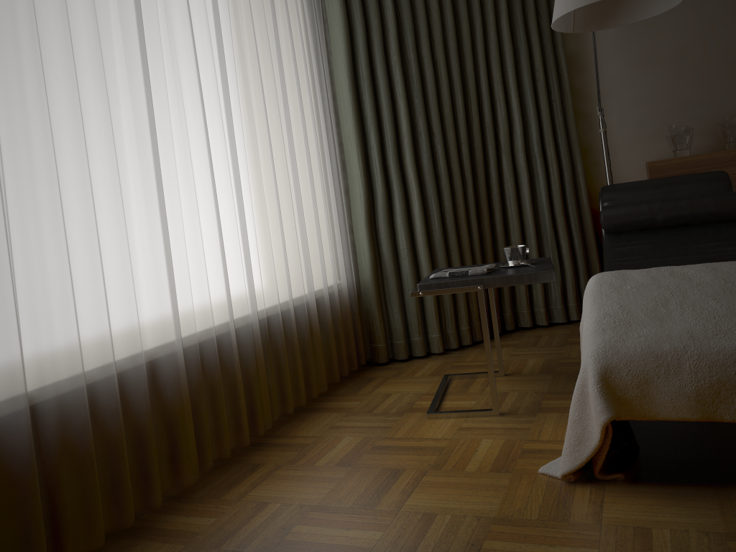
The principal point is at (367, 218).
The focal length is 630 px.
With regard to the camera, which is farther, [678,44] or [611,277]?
[678,44]

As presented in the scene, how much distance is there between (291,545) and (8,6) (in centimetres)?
156

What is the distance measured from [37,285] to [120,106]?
64 cm

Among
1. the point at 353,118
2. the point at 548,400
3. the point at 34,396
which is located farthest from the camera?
the point at 353,118

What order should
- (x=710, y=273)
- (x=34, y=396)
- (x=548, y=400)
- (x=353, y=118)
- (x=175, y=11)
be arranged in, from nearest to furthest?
(x=34, y=396) → (x=710, y=273) → (x=175, y=11) → (x=548, y=400) → (x=353, y=118)

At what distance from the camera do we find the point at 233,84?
2536mm

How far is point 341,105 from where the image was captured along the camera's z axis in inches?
133

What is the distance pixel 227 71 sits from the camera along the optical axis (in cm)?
253

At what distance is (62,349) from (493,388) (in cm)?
149

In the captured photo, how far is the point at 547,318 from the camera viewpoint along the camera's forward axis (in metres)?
3.76

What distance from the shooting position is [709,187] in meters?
2.91

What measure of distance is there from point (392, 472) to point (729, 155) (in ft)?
8.50

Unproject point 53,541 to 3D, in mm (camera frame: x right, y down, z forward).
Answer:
(-797, 817, 1608)

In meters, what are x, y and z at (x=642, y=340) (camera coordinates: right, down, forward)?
(0.74, 0.33, 1.71)

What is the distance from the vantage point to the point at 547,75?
3.87 metres

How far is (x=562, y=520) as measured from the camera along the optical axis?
1.57 meters

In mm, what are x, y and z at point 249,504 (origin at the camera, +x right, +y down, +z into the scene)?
(-354, 852, 1891)

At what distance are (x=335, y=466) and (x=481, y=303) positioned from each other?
0.78m

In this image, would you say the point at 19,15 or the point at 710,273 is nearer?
the point at 19,15

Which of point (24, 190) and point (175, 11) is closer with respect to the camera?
point (24, 190)

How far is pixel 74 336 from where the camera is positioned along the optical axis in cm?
166

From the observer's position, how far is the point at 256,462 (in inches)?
87.6

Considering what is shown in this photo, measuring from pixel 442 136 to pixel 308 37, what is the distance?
907 millimetres
